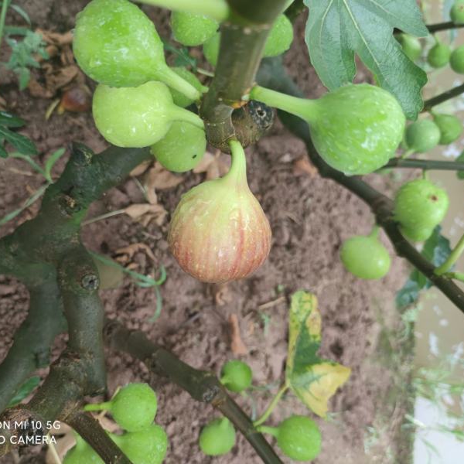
How far does the camera sit from the fig tree branch at (435, 165)? Give it in meters. Number only.

0.633

How far does the camera sit from point (406, 384)? Give it in meters. Number only.

0.874

How far does the camera sit from the green fig at (346, 124)? Give it in meters. Number only.

0.356

